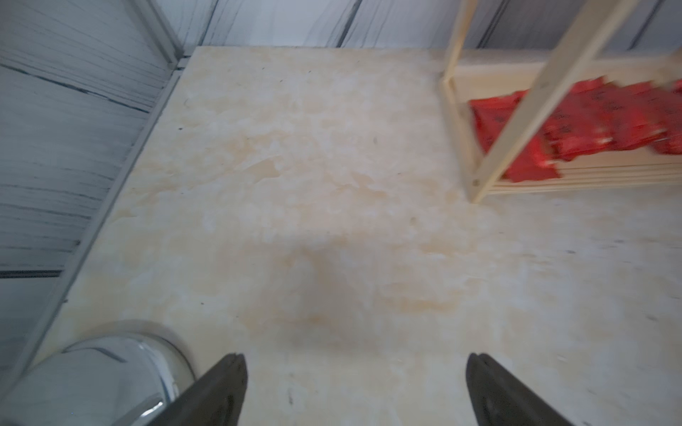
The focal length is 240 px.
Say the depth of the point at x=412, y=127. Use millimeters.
approximately 292 millimeters
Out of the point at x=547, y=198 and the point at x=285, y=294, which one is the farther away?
the point at x=547, y=198
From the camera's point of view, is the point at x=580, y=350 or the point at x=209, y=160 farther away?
the point at x=209, y=160
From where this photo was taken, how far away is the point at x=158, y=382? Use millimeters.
approximately 182 millimeters
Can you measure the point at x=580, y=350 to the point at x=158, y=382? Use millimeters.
approximately 332 millimeters
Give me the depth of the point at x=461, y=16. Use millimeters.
approximately 264 millimeters
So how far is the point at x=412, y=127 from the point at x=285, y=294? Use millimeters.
approximately 231 millimeters
